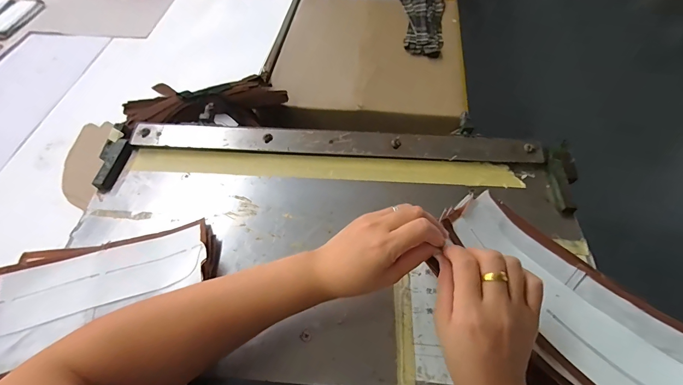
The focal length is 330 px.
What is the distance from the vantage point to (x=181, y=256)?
0.378m

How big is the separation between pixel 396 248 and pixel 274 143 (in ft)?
0.905

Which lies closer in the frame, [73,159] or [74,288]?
[74,288]

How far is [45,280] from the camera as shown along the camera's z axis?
37.2cm

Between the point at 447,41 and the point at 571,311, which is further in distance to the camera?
the point at 447,41

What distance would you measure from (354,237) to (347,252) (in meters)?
0.014

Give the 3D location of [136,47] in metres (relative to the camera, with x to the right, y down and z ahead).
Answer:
(-0.552, -0.391, 0.888)

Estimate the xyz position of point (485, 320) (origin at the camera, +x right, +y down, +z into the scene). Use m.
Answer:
(0.100, 0.089, 0.229)

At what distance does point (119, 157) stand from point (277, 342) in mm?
351

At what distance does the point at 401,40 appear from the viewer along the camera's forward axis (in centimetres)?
83.5

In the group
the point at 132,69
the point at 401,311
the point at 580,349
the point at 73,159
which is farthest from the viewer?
the point at 132,69

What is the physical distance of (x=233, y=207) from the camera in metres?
0.431

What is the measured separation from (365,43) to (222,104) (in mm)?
406

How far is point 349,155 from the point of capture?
0.455m

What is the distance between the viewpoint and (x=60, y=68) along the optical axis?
2.788 feet

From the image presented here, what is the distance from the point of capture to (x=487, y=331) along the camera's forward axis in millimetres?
228

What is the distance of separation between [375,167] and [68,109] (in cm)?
80.0

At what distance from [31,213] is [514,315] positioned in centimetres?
87.3

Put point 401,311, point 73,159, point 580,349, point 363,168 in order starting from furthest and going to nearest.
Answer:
point 73,159
point 363,168
point 401,311
point 580,349

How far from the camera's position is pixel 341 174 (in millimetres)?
451

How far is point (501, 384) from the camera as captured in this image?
23.3 cm

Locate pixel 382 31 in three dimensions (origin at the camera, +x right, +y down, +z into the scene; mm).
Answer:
(108, -422, 864)

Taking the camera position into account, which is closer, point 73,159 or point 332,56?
point 73,159
